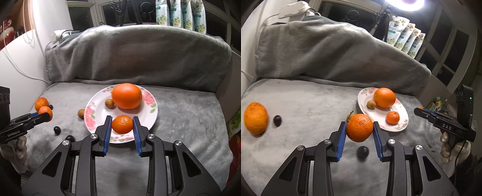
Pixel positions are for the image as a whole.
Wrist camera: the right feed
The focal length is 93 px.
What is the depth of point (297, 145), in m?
0.135
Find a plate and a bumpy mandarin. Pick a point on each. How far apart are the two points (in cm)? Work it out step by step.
Plate: pixel (361, 99), depth ≈ 27.3 cm
Bumpy mandarin: pixel (359, 127), depth ≈ 10.1 cm
Gap across the image ≈ 3.3 cm
Depth gap = 27.3 - 10.1 = 17.2 cm
Total distance = sqrt(gap across the image^2 + depth gap^2) = sqrt(3.3^2 + 17.2^2) = 17.5 cm
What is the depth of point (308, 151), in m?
0.066
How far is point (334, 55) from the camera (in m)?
0.256
